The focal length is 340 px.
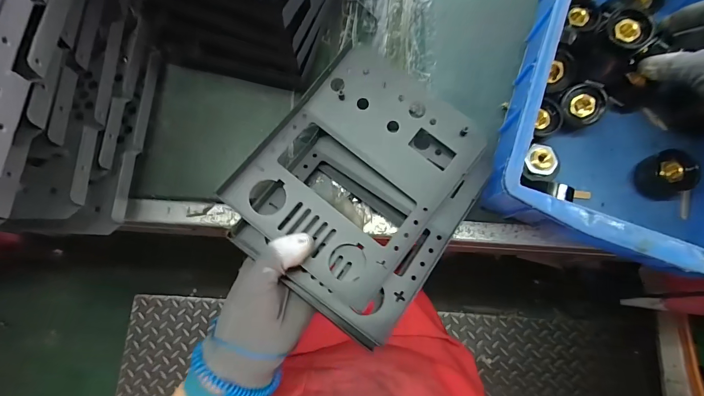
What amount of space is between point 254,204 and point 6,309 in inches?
50.59

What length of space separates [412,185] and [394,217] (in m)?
0.035

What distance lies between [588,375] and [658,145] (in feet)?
3.071

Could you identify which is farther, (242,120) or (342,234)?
(242,120)

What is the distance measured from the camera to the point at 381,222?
1.070ft

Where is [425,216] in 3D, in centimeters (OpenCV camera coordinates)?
(6.3, 1.6, 29.4)

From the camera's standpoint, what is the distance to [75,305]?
1.096 metres

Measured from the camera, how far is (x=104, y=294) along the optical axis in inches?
44.26

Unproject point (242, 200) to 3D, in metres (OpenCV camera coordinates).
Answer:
(-0.091, 0.002, 0.283)

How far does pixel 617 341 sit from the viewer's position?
0.951 meters

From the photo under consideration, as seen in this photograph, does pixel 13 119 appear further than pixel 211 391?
No

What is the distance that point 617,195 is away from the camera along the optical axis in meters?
0.321

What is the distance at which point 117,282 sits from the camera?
1.134 meters

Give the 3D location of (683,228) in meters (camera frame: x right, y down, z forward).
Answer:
(0.301, 0.028, 0.309)

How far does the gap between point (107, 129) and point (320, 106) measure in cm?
18.2

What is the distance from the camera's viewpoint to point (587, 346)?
38.44 inches

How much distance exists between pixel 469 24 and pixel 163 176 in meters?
0.357

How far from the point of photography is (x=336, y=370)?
1.198ft

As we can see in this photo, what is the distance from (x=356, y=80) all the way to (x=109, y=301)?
4.060ft

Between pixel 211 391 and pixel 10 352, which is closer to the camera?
pixel 211 391

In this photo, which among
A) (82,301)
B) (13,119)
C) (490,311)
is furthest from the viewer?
(82,301)

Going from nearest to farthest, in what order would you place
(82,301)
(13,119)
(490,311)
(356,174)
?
(13,119)
(356,174)
(490,311)
(82,301)

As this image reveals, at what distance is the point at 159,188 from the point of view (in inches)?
12.95
